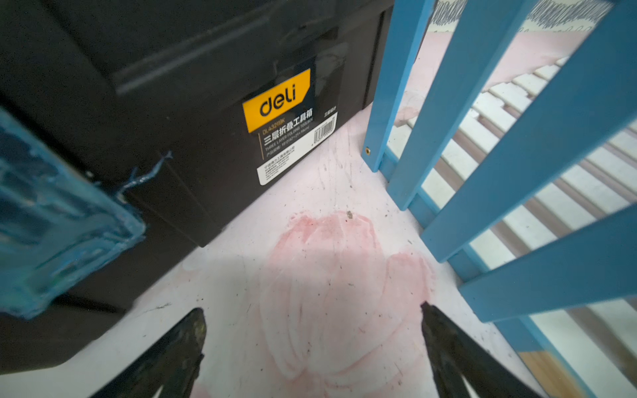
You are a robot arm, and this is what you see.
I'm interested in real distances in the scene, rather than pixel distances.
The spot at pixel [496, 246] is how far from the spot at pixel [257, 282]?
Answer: ~14.7 cm
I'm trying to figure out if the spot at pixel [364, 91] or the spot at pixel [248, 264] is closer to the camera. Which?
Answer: The spot at pixel [248, 264]
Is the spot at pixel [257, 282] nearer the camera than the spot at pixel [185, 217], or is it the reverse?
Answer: The spot at pixel [185, 217]
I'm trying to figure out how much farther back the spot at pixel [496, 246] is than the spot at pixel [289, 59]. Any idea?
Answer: ~2.1 cm
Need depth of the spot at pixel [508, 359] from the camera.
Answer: ~11.8 cm
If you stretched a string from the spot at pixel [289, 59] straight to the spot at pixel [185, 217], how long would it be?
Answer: ~9.4 cm
